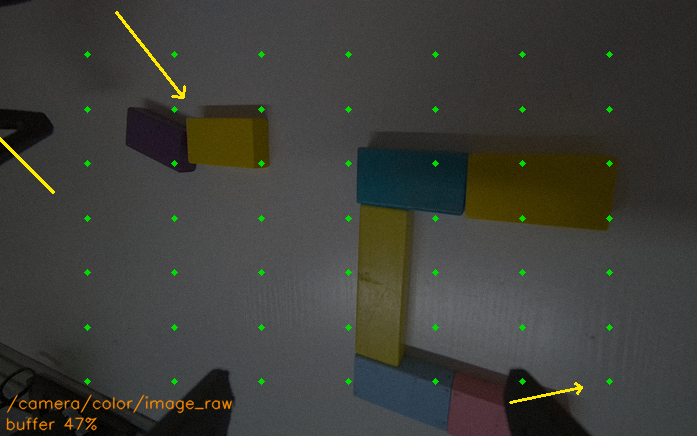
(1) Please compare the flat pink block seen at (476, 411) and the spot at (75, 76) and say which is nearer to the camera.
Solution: flat pink block seen at (476, 411)
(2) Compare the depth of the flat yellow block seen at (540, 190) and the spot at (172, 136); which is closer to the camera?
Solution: flat yellow block seen at (540, 190)
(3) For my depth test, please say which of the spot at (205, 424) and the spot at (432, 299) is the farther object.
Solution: spot at (432, 299)
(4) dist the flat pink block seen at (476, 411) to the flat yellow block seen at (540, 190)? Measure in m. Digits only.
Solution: 0.115
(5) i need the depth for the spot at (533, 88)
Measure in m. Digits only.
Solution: 0.148
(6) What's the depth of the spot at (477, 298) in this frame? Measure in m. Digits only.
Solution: 0.176
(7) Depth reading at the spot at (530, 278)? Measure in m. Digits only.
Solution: 0.163
